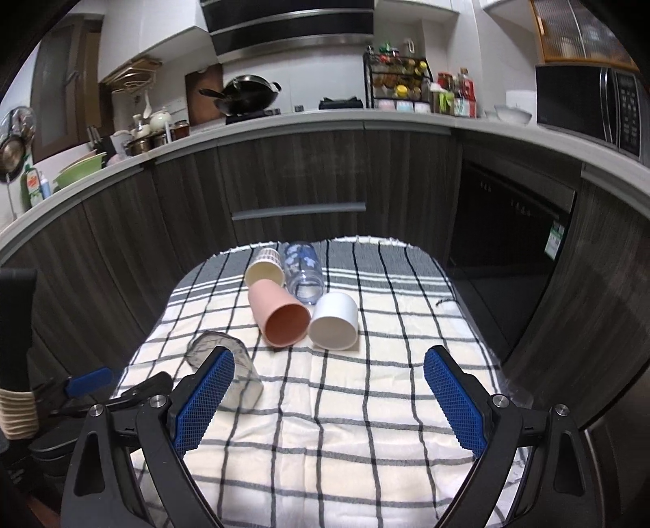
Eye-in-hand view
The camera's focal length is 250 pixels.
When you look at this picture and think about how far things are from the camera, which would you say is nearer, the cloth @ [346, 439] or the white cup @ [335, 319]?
cloth
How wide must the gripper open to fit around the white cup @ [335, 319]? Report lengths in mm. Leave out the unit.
60
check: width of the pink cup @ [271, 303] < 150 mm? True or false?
true
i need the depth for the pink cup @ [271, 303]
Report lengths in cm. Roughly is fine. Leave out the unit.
33
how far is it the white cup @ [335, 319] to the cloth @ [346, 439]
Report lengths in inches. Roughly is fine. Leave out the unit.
6
